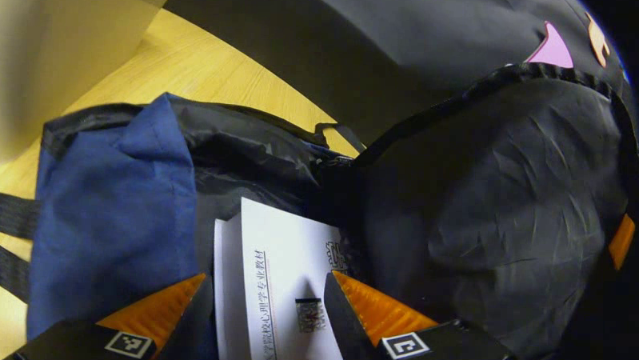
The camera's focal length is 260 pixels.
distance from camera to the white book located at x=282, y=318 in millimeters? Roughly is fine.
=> Approx. 130 millimeters
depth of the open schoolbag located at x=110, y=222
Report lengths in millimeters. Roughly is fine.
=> Approx. 99 millimeters
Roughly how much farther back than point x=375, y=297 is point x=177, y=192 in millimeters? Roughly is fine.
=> Approx. 23 millimeters
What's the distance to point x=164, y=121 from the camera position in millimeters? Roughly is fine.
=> Approx. 132 millimeters
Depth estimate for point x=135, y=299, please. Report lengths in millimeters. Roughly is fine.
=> Approx. 92 millimeters
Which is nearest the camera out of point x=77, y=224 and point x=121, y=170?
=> Point x=77, y=224
